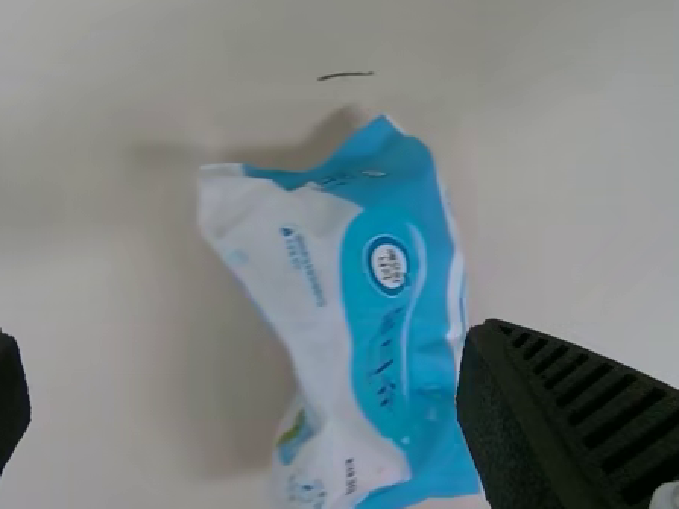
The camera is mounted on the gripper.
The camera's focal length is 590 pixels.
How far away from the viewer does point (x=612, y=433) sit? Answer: About 86 millimetres
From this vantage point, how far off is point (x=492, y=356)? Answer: About 106 millimetres
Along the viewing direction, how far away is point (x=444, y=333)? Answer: About 210 millimetres
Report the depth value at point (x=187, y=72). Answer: About 229 millimetres
